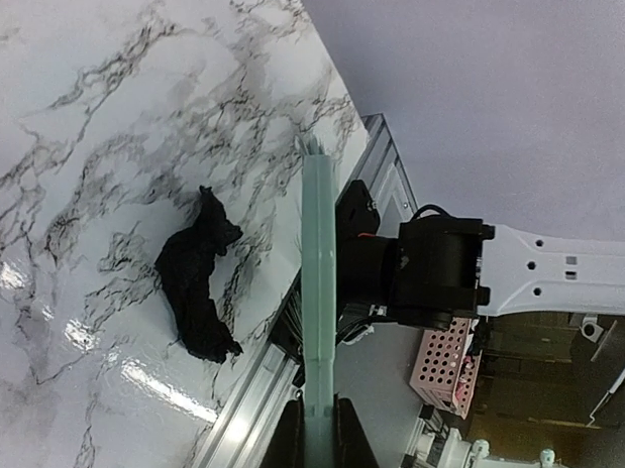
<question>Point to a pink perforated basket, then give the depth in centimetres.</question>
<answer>(x=446, y=367), 49.0 cm</answer>
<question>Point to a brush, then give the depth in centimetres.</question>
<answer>(x=318, y=281), 9.3 cm</answer>
